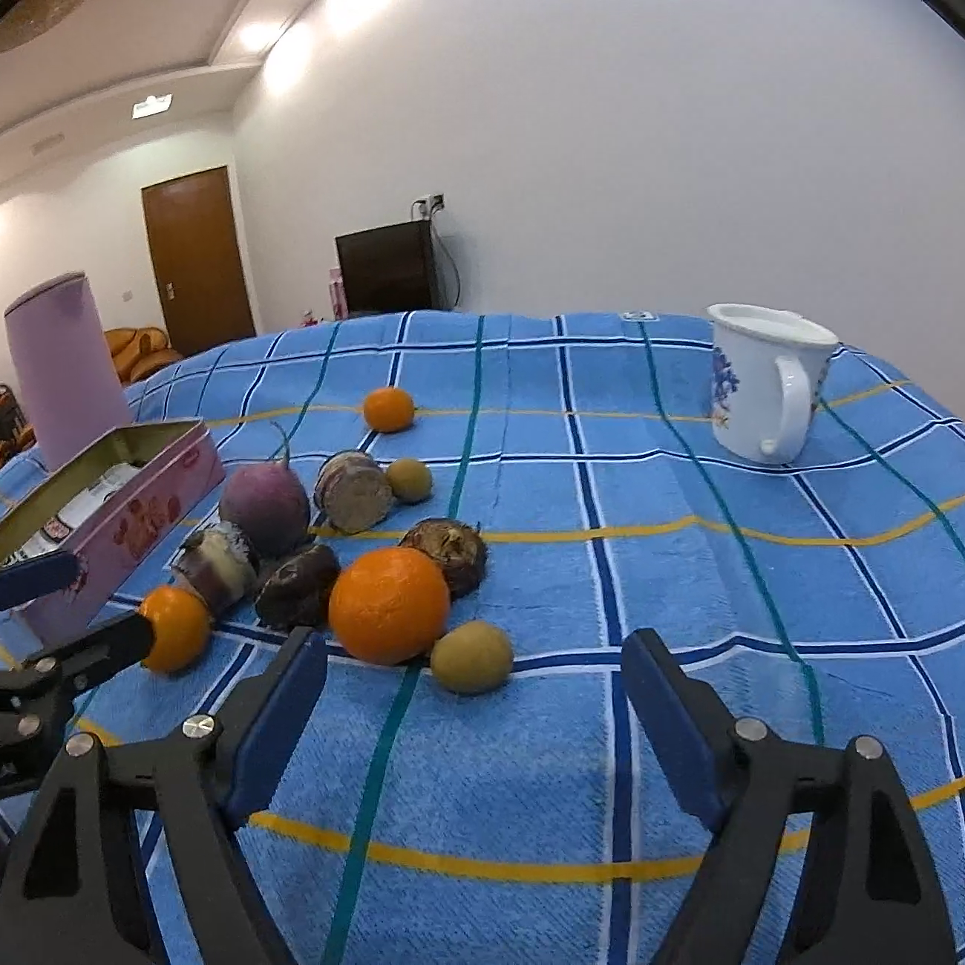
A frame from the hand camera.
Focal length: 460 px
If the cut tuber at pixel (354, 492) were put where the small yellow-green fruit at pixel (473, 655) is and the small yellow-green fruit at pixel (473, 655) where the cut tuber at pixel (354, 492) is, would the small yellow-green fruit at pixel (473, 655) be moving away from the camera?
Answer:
Yes
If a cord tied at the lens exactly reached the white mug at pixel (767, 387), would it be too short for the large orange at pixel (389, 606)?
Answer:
No
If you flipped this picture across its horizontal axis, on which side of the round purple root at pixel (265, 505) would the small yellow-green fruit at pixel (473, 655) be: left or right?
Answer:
Right
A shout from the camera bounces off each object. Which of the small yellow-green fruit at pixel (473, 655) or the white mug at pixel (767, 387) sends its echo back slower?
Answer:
The white mug
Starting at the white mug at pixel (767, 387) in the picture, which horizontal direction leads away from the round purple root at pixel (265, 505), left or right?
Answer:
Right
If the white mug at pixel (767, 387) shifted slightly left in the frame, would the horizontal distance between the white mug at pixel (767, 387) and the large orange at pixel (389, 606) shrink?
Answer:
Yes
